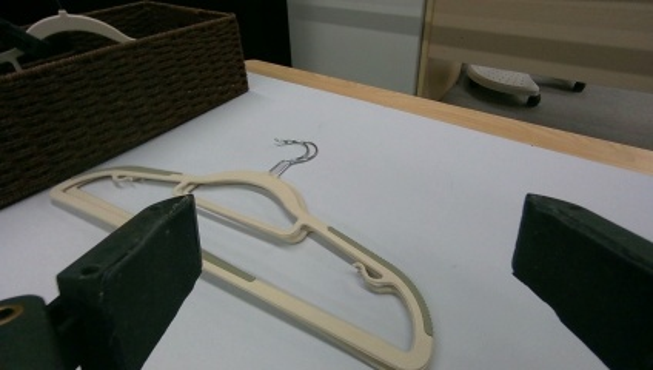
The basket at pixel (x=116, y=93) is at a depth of 40.4 centimetres.
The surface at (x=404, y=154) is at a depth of 40.0 centimetres.
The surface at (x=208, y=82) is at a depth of 49.8 centimetres.
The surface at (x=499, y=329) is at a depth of 23.0 centimetres.
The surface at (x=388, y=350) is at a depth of 22.3 centimetres.
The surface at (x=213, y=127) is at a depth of 48.0 centimetres.
